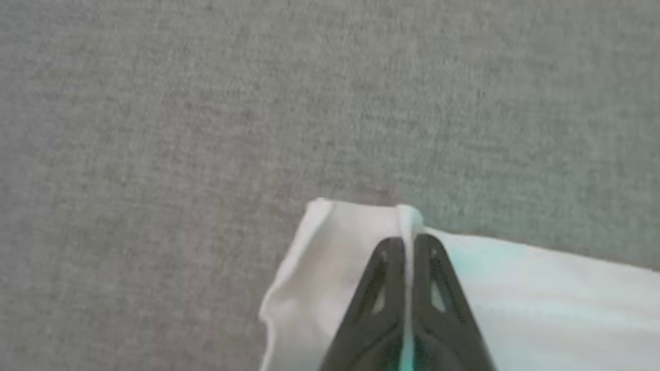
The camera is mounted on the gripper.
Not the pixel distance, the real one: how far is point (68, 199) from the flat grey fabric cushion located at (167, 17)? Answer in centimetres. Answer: Roughly 5.5 cm in a straight line.
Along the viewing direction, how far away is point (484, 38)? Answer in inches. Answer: It's about 4.8 in away.
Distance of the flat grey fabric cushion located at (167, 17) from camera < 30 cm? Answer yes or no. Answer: Yes.
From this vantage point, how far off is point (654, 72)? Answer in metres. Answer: 0.110 m.
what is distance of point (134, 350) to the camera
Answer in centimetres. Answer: It's 11.0 cm away.
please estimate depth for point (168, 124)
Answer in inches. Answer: Looks like 5.0 in.
